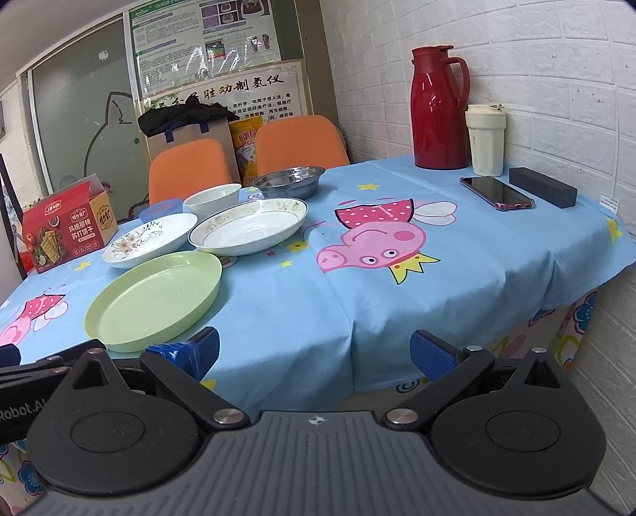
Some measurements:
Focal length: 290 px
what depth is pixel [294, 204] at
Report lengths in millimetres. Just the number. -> 449
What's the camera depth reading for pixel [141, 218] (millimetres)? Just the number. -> 512
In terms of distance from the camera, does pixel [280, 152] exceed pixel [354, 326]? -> Yep.
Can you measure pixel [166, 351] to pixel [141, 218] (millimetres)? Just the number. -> 528
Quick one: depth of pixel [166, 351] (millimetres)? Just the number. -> 91
